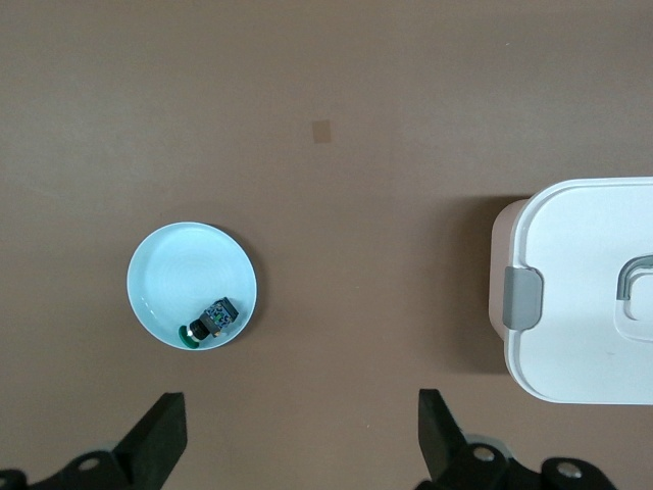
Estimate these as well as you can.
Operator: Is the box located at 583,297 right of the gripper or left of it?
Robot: Right.
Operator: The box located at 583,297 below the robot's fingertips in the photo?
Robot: No.
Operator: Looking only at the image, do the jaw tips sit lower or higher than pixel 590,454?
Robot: Higher.
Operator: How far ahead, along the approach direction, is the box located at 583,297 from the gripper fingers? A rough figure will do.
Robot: 0.24 metres.
